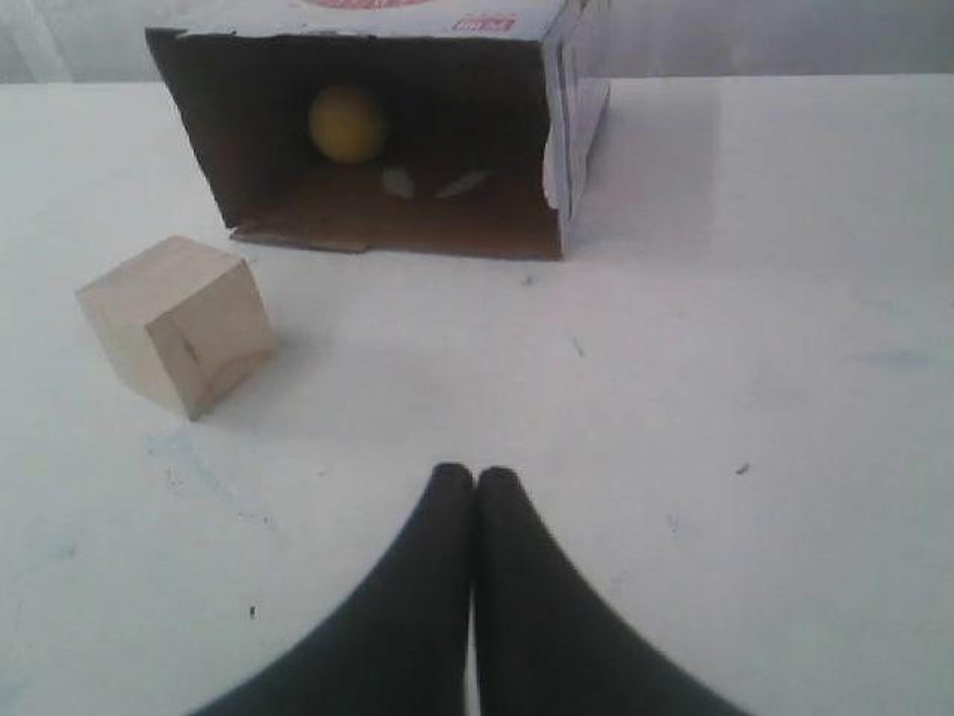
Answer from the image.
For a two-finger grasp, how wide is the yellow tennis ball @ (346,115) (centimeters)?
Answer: 6.0
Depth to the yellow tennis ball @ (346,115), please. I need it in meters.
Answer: 0.555
